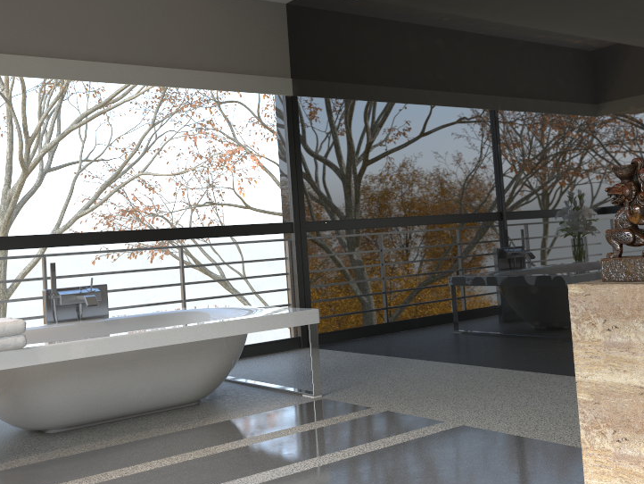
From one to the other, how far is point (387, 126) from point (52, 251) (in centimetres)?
329

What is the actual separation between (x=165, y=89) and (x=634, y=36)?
16002 millimetres

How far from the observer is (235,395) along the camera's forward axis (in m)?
4.91

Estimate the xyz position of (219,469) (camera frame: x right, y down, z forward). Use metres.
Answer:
(-0.41, 0.92, 3.29)

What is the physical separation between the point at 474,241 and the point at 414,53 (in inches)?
56.7

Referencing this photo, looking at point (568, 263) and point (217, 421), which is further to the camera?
point (568, 263)

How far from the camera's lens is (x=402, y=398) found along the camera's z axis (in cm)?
439

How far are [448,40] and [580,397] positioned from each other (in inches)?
133

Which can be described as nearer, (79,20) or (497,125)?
(497,125)

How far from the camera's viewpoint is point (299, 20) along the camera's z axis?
671cm

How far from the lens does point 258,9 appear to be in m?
6.70

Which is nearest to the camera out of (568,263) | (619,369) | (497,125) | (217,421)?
(619,369)

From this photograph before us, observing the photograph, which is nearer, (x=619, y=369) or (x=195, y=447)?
(x=619, y=369)

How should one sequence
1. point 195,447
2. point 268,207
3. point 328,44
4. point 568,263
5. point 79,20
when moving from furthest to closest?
point 268,207 > point 328,44 > point 79,20 > point 568,263 > point 195,447

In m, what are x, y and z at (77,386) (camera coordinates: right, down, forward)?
(-1.22, 0.72, 4.10)

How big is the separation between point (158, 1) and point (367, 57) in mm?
1704

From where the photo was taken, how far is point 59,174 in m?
7.32

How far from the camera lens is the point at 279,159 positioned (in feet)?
36.6

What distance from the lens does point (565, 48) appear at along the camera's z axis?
4.49m

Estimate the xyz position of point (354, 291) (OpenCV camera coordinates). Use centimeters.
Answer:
(26, 39, 629)

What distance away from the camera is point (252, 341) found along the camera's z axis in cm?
846

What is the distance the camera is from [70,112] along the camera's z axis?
7.53 m

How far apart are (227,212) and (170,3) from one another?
2.69 meters
